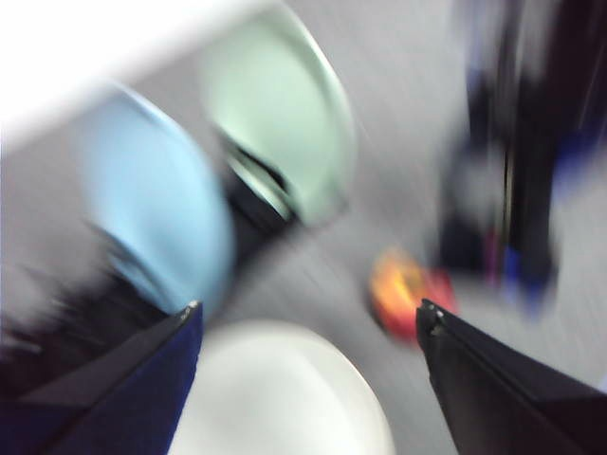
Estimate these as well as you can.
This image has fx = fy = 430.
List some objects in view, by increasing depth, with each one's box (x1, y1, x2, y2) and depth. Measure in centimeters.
- white plate: [170, 321, 395, 455]; 39.4 cm
- light blue plate: [80, 87, 234, 318]; 44.5 cm
- light green plate: [203, 5, 356, 224]; 47.8 cm

